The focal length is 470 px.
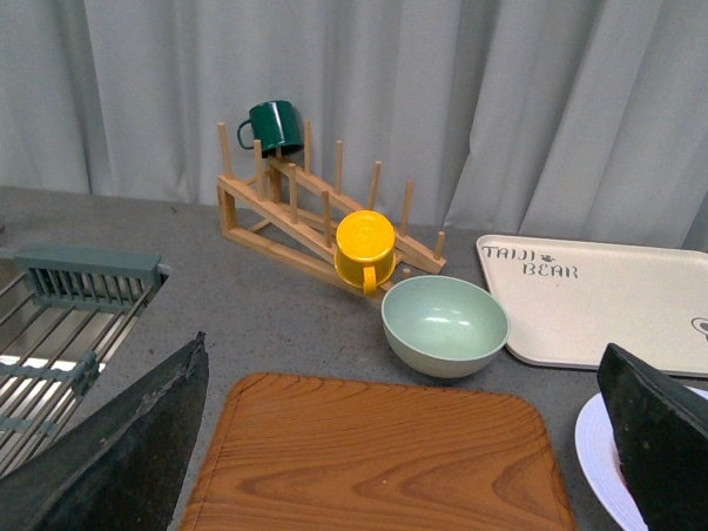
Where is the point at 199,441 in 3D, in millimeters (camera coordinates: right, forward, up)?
(-142, 427, -161)

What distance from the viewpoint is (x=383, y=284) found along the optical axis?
23.28 inches

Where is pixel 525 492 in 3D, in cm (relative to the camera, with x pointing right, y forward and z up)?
(14.4, 38.6, -19.0)

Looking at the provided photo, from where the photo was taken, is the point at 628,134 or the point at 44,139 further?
the point at 44,139

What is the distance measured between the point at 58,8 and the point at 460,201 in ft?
2.19

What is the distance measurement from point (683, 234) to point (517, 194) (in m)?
0.28

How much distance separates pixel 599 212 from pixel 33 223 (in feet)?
2.98

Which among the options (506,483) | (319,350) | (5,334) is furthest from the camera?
(5,334)

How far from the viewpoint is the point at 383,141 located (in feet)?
2.39

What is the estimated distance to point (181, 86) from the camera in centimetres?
73.0

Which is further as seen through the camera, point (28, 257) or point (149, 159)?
point (149, 159)

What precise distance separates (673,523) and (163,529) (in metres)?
0.09

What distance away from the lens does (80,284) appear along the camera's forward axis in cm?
68.0

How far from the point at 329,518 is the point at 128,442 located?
33.7 centimetres

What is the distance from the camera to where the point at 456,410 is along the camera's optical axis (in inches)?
17.88

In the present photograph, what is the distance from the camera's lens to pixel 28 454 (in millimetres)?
460

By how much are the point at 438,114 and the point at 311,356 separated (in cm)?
39.9

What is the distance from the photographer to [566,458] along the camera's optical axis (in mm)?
425

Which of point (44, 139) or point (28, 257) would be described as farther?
point (44, 139)

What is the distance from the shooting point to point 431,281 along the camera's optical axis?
559 millimetres

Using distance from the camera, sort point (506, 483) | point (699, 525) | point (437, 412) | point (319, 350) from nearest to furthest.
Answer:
point (699, 525)
point (506, 483)
point (437, 412)
point (319, 350)

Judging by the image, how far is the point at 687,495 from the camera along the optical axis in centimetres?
7.5

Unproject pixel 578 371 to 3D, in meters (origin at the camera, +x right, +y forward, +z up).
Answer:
(0.254, 0.525, -0.120)
